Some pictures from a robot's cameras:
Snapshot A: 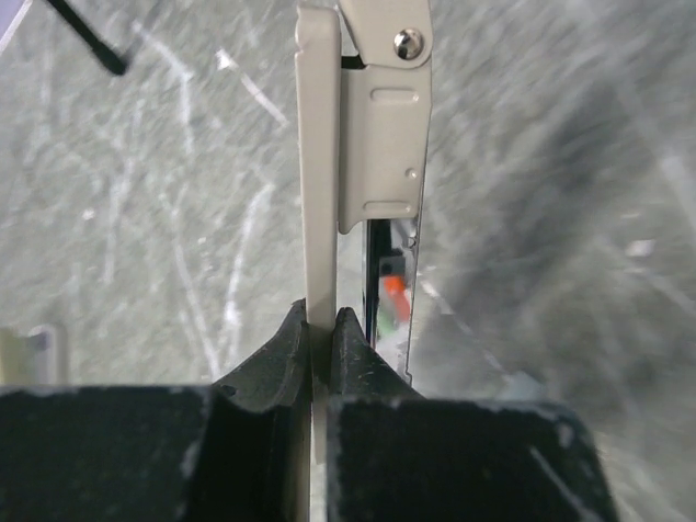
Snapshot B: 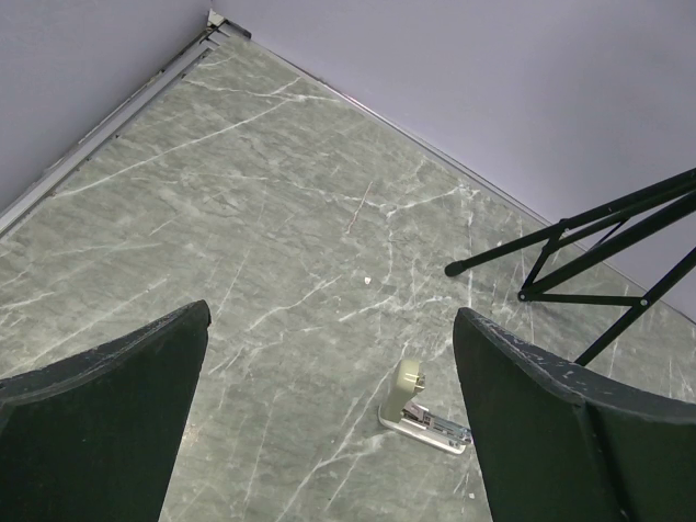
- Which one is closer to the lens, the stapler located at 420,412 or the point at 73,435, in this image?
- the point at 73,435
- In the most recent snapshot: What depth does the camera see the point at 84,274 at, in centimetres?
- 38.9 cm
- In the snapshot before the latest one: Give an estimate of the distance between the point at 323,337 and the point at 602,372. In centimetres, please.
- 15.1 cm
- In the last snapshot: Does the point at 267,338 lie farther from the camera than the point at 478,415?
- yes
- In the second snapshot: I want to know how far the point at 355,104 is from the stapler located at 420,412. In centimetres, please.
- 47.0 cm
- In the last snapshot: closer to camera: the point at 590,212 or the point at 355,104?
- the point at 590,212
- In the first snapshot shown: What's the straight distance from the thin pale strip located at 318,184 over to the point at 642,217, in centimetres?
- 16.8 cm
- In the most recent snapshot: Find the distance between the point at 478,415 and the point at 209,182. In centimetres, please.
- 44.0 cm
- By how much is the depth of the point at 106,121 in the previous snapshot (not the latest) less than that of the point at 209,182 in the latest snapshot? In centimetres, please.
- 11.8 cm
